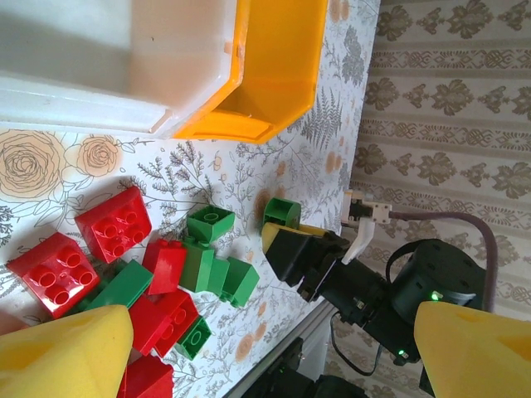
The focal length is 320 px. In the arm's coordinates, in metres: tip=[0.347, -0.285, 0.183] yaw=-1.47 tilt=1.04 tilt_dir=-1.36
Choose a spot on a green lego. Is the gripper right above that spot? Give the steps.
Green lego: at (212, 221)
Spot straight below the gripper: (11, 212)
Offset right in the image ≈ 0.135 m
Offset up in the image ≈ -0.055 m
Image right, in the arm's axes = (cos(yaw), sin(yaw)) = (cos(-1.47), sin(-1.47)) = (0.101, -0.995)
Image up, in the arm's axes = (-sin(yaw), cos(yaw)) = (0.995, 0.101)
Move = offset right · image right + offset up · image up = 0.135 · (0.101, -0.995) + (-0.055) · (0.995, 0.101) = (-0.041, -0.140) m
New position = tip + move = (0.347, -0.285) + (-0.041, -0.140) = (0.306, -0.425) m
Length of the move = √((-0.041)² + (-0.140)²) = 0.146 m
Lined up (within 0.02 m)? 0.146 ≥ 0.02, so no
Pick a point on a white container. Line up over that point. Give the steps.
White container: at (105, 66)
Spot straight below the gripper: (11, 212)
Offset right in the image ≈ 0.069 m
Offset up in the image ≈ 0.074 m
Image right, in the arm's axes = (cos(yaw), sin(yaw)) = (cos(-1.47), sin(-1.47)) = (0.101, -0.995)
Image up, in the arm's axes = (-sin(yaw), cos(yaw)) = (0.995, 0.101)
Move = offset right · image right + offset up · image up = 0.069 · (0.101, -0.995) + 0.074 · (0.995, 0.101) = (0.081, -0.061) m
New position = tip + move = (0.347, -0.285) + (0.081, -0.061) = (0.428, -0.346) m
Length of the move = √(0.081² + (-0.061)²) = 0.101 m
Lined up before moving (within 0.02 m)? 0.101 ≥ 0.02, so no
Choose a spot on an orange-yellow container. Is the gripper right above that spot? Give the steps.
Orange-yellow container: at (275, 93)
Spot straight below the gripper: (11, 212)
Offset right in the image ≈ 0.202 m
Offset up in the image ≈ 0.052 m
Image right, in the arm's axes = (cos(yaw), sin(yaw)) = (cos(-1.47), sin(-1.47)) = (0.101, -0.995)
Image up, in the arm's axes = (-sin(yaw), cos(yaw)) = (0.995, 0.101)
Move = offset right · image right + offset up · image up = 0.202 · (0.101, -0.995) + 0.052 · (0.995, 0.101) = (0.072, -0.196) m
New position = tip + move = (0.347, -0.285) + (0.072, -0.196) = (0.419, -0.481) m
Length of the move = √(0.072² + (-0.196)²) = 0.209 m
Lined up (within 0.02 m)? 0.209 ≥ 0.02, so no
